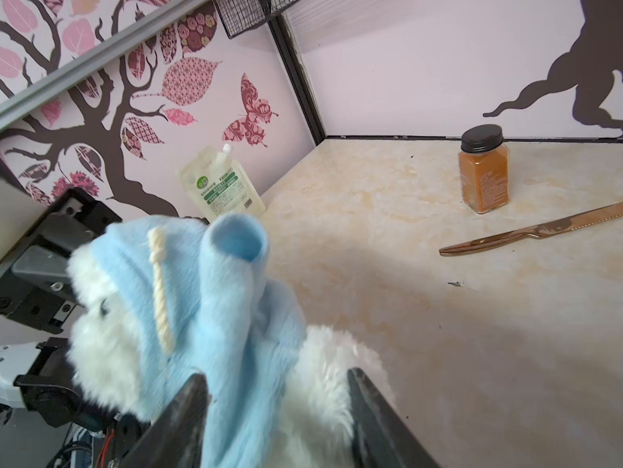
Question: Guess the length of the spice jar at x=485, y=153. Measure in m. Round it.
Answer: Along its longest axis, the spice jar at x=485, y=153 measures 0.11 m.

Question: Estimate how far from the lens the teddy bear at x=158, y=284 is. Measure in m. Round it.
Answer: The depth of the teddy bear at x=158, y=284 is 0.13 m.

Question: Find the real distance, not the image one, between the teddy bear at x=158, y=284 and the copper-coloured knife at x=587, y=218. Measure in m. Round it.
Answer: The copper-coloured knife at x=587, y=218 lies at a distance from the teddy bear at x=158, y=284 of about 0.46 m.

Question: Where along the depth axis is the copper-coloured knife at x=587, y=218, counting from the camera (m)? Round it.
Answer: From where the picture was taken, the copper-coloured knife at x=587, y=218 is about 0.31 m away.

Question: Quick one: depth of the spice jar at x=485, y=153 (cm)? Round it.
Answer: The depth of the spice jar at x=485, y=153 is 34 cm.

